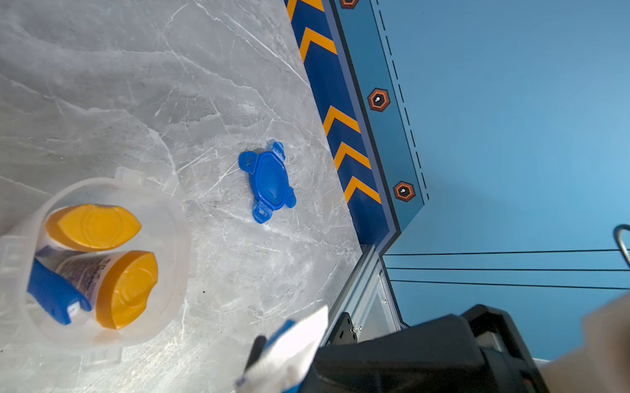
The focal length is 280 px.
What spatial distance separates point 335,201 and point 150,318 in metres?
0.409

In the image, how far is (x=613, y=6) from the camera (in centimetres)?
43.6

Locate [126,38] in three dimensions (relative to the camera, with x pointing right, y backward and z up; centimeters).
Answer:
(-20.1, -27.5, 15.8)

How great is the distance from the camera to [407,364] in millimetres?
117

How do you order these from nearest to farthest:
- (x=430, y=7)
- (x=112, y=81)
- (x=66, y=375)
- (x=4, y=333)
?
(x=4, y=333)
(x=66, y=375)
(x=112, y=81)
(x=430, y=7)

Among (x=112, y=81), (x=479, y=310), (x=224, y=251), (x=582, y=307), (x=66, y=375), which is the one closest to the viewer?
(x=479, y=310)

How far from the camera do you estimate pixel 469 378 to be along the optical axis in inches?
4.87

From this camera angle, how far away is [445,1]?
497mm

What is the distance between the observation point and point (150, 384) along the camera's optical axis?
25.5cm

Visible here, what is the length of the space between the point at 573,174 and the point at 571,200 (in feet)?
0.144

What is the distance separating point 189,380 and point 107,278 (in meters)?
0.200

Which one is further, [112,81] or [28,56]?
[112,81]

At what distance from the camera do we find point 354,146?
2.163 feet

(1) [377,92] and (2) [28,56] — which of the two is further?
(1) [377,92]

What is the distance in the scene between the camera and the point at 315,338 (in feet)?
0.288

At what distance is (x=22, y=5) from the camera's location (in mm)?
204

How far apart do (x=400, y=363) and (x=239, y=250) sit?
284 millimetres

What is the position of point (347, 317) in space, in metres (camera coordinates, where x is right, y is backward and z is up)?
(0.057, -0.561, -0.217)

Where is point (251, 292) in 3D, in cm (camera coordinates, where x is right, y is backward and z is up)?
(-8.7, -37.6, -12.0)

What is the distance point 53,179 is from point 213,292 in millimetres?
191

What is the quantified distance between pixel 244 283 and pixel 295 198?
16.2 cm

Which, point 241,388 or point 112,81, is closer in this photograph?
point 241,388

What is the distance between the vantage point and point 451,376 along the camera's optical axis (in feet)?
0.404
